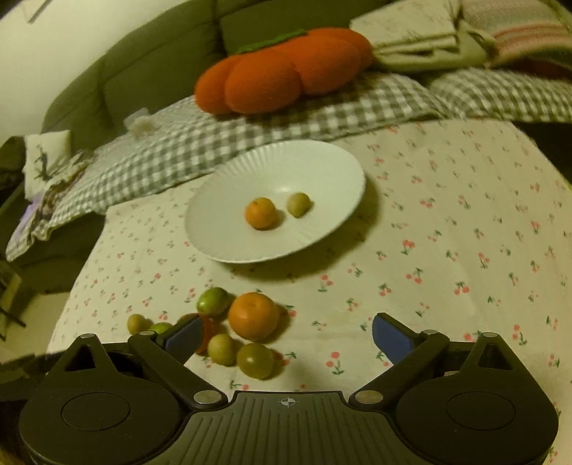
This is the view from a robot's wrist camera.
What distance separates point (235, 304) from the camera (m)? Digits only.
0.223
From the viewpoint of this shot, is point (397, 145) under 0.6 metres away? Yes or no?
Yes.
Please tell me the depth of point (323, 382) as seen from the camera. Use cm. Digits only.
18.1
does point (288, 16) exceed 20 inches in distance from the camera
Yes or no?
Yes.
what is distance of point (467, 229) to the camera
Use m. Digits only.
0.230
